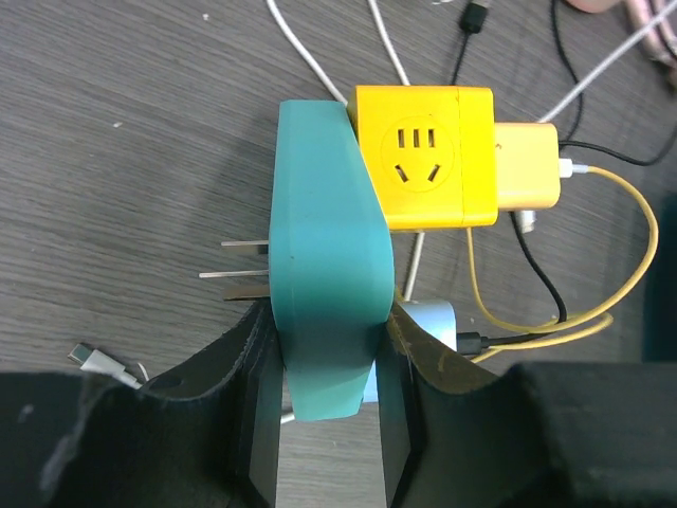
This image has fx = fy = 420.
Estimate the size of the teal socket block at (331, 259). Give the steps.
Real size ≈ 13.4 cm
Edge pixels: (331, 102), (331, 418)
Apparent size = 418 − 102 = 316 px
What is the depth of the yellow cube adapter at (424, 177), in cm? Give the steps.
Real size ≈ 5.7 cm
Edge pixels: (419, 86), (427, 227)
Apparent size = √((427 − 419)² + (227 − 86)²) = 141 px
Depth = focal length × real size / apparent size = 420 × 5.7 / 141 = 17.0 cm
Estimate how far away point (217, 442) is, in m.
0.060
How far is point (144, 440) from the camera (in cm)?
4.4
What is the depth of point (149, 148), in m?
0.200
